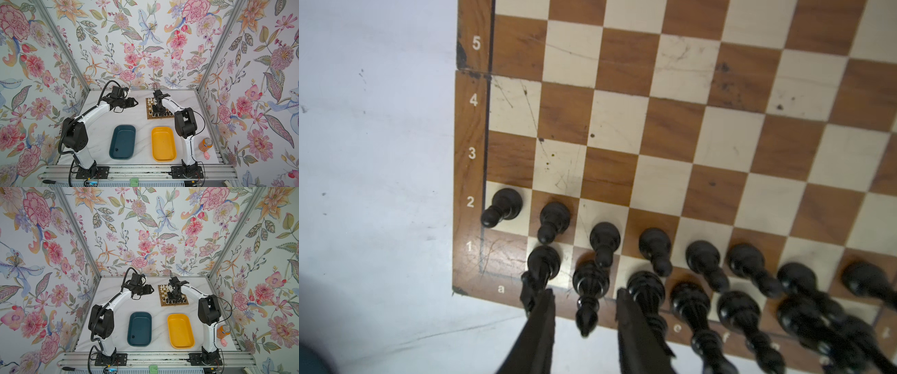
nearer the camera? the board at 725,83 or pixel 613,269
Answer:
The board at 725,83.
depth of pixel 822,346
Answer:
11.0 centimetres.
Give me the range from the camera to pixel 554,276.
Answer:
12.4 centimetres.
